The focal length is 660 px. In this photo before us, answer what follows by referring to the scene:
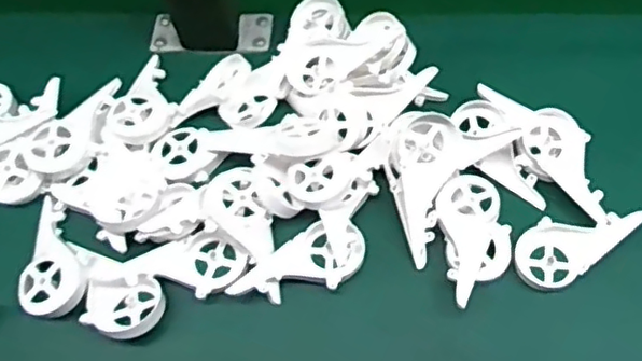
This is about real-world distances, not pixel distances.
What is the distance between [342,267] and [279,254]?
0.044m

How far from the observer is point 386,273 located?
452mm

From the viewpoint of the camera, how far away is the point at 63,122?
50.7 cm

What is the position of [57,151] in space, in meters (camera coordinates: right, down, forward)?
(-0.185, -0.021, 0.494)

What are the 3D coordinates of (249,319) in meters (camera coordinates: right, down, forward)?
(-0.046, 0.092, 0.448)

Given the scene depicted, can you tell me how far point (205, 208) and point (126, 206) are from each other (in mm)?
62

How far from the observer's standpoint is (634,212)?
436mm

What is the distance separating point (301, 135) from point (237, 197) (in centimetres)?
6.2

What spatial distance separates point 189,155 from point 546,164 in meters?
0.266

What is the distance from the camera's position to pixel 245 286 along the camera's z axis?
44.2cm

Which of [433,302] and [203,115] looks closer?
[433,302]

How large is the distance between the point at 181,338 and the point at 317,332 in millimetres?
88

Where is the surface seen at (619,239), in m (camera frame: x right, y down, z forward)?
(0.206, 0.041, 0.434)

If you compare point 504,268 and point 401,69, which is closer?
point 504,268

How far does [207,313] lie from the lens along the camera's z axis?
1.480ft

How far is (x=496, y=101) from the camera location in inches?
19.18

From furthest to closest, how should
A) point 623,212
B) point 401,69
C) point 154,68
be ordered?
point 154,68, point 401,69, point 623,212

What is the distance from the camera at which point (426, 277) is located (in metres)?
0.449

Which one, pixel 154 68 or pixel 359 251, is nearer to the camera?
pixel 359 251

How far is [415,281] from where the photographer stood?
1.470ft

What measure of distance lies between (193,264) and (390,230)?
139mm

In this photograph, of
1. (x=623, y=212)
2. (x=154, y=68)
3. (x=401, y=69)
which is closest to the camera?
(x=623, y=212)

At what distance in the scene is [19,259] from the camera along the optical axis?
1.575 feet
